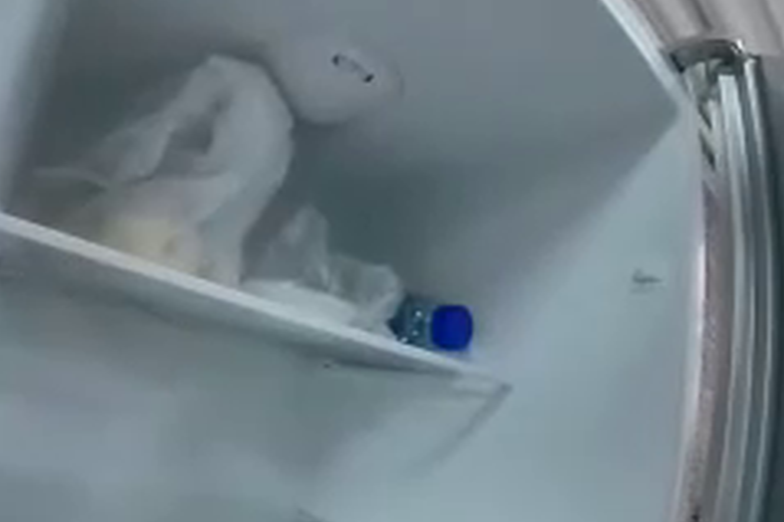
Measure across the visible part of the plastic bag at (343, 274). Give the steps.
Actual size ≈ 12.1 cm
Edge pixels: (266, 243), (400, 297)
Size in pixels = √((400 − 266)² + (297 − 243)²) = 144 px
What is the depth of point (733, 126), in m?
0.293
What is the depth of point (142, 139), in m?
0.345
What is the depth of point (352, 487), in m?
0.534
